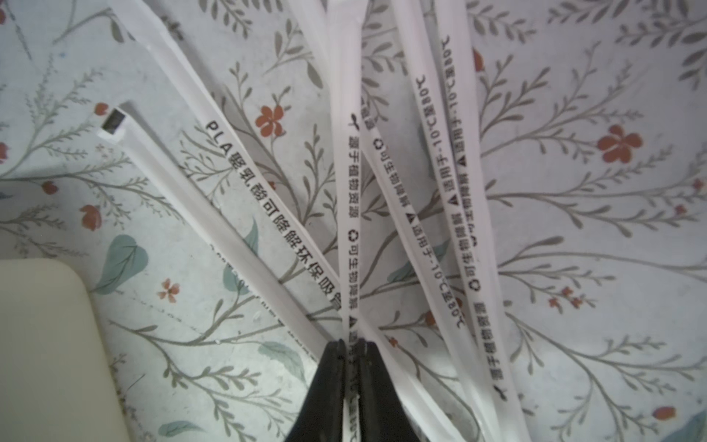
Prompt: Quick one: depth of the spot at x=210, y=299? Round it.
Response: Approximately 11 centimeters.

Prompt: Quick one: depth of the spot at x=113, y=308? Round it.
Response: Approximately 12 centimeters.

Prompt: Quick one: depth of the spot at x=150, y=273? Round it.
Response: Approximately 12 centimeters.

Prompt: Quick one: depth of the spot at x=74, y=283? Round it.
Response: Approximately 12 centimeters.

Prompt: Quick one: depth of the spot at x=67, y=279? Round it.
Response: Approximately 12 centimeters.

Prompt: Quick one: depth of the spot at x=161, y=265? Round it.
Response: Approximately 12 centimeters.

